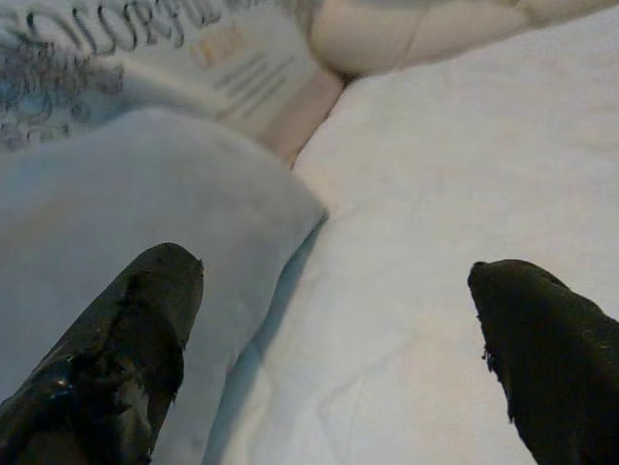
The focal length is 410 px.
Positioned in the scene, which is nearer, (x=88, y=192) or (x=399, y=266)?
(x=88, y=192)

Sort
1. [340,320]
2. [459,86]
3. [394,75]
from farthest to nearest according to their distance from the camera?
[394,75], [459,86], [340,320]

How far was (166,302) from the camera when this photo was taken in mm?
79

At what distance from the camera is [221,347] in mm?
299

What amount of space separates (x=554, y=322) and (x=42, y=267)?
24.9cm

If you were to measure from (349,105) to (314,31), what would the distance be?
0.901ft

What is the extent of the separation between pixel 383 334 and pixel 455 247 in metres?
0.121

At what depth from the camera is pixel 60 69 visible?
1.314 ft

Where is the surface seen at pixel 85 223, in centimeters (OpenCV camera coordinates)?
(-14.3, -0.6, 25.8)

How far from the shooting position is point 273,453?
264 millimetres

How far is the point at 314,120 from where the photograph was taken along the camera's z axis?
821 millimetres

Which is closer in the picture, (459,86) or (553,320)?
(553,320)

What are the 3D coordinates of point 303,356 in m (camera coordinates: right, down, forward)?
(-0.006, 0.098, 0.325)

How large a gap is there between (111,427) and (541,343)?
0.074m

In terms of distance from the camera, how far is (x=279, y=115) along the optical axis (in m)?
0.741

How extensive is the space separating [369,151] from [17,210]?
0.480 m

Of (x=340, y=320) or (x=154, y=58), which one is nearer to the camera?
(x=340, y=320)

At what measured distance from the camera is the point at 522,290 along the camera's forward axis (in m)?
0.084

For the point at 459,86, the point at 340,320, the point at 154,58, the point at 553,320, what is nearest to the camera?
the point at 553,320

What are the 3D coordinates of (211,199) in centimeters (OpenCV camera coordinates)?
(-8.1, -2.7, 33.5)

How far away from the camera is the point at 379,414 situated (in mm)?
266

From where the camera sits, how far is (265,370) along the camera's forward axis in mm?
324

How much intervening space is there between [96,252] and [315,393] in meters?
0.175
